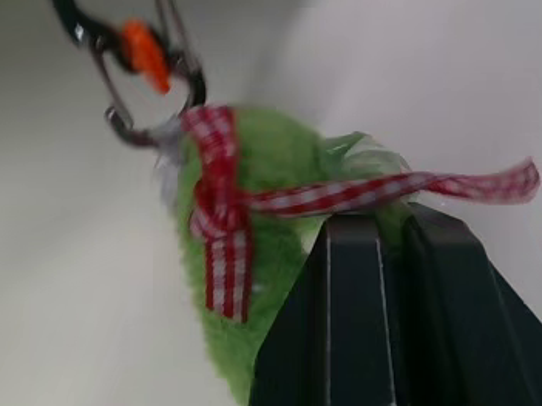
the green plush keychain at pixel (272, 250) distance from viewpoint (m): 0.10
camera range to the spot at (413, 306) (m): 0.07
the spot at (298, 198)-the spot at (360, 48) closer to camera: spot at (298, 198)
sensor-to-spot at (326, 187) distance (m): 0.09
